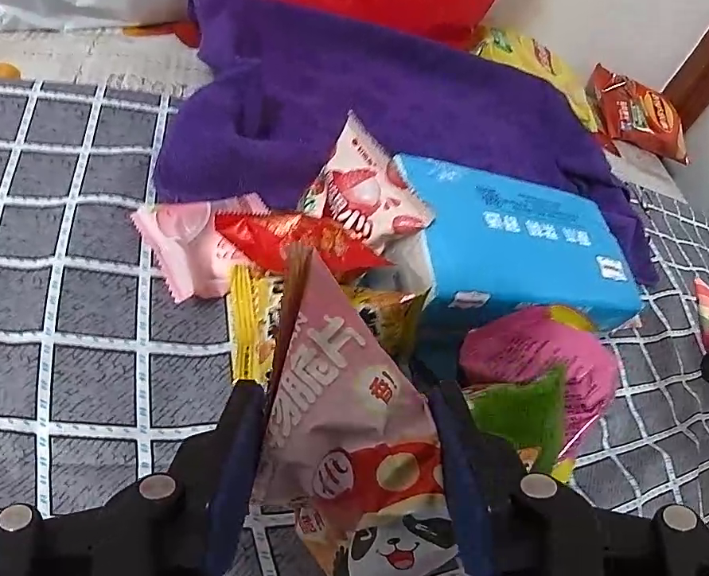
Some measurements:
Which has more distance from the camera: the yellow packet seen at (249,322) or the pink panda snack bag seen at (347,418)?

the yellow packet

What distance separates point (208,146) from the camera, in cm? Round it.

23 cm

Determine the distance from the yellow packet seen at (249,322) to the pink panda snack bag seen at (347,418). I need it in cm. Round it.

11 cm

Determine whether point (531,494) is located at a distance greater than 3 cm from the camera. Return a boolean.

true

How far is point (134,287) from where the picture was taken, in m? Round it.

0.21 m

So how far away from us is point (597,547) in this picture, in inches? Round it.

2 in

